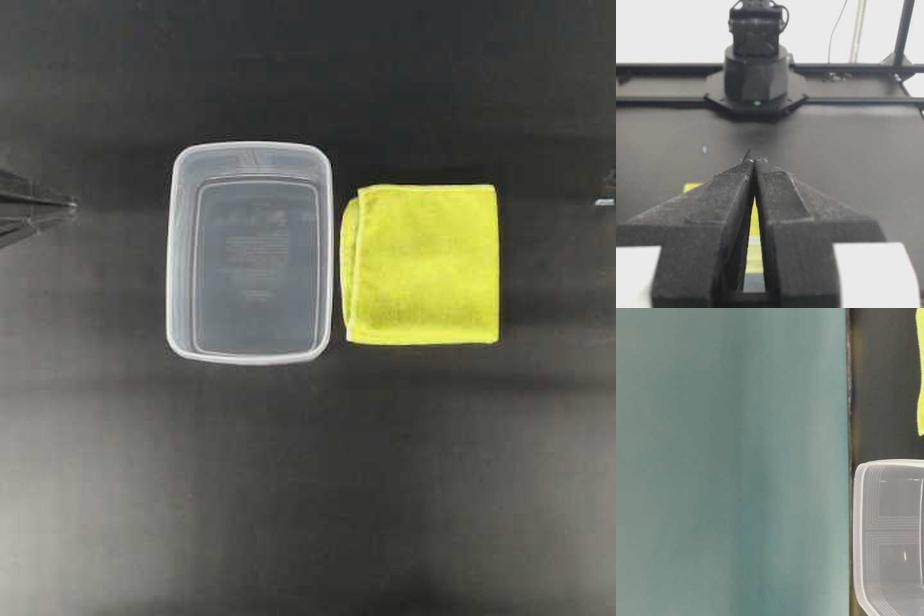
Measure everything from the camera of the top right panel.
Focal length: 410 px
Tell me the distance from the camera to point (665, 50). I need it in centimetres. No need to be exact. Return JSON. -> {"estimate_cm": 129}
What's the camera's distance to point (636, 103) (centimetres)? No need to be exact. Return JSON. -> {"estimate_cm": 79}
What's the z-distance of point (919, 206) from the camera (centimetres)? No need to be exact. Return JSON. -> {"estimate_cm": 55}
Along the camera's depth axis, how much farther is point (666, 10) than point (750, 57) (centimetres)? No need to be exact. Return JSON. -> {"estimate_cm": 50}
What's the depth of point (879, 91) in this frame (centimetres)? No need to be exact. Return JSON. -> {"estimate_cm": 87}
